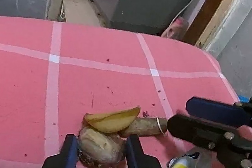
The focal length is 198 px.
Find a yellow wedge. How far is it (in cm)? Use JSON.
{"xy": [112, 121], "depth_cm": 13.1}
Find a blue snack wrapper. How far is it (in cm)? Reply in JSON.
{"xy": [187, 166], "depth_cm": 12.8}
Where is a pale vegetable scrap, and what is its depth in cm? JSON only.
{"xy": [102, 149], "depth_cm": 11.7}
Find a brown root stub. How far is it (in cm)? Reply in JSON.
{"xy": [144, 125], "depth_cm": 14.6}
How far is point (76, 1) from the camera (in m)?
1.331
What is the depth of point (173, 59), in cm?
23.4
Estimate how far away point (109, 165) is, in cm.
12.2
